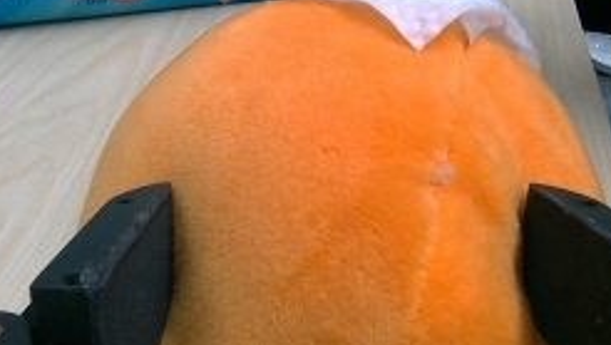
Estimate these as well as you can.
How far away from the viewer does pixel column 80, row 53 sit? Reply in plain English. 262 mm or so.
Tell me how far into the scene pixel column 540, row 296 sits, measured from the camera. Reply in plain English. Estimated at 88 mm.
Measure the straight-line distance from pixel column 540, row 296 to pixel column 497, row 70. Reply in plain English. 44 mm
Say the depth of pixel column 311, row 177. Reply in plain English. Approximately 87 mm.
What is the distance between the camera and pixel column 535, row 107? Reply in plain English. I'd estimate 108 mm.
